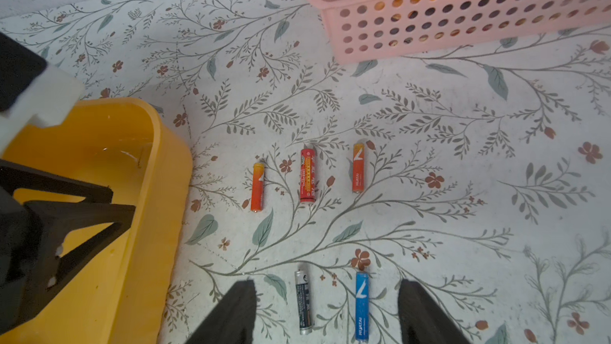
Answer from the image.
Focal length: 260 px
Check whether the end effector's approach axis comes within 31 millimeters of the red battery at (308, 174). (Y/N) N
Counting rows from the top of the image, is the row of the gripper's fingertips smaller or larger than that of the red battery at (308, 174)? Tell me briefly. The row number is larger for the gripper's fingertips.
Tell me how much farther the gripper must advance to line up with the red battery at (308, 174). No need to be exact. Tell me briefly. Looks like 142 millimeters.
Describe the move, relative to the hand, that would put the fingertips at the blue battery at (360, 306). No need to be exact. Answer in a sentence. Travel 26 millimeters to the right, 103 millimeters down and 67 millimeters forward.
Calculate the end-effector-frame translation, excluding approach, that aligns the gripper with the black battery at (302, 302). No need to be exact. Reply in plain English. 19 millimeters to the left and 106 millimeters down, then it's aligned.
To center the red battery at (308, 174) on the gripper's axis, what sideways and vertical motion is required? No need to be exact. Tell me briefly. Move 18 millimeters to the left and 38 millimeters down.
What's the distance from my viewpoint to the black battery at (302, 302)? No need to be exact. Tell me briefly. It's roughly 207 millimeters from the lens.
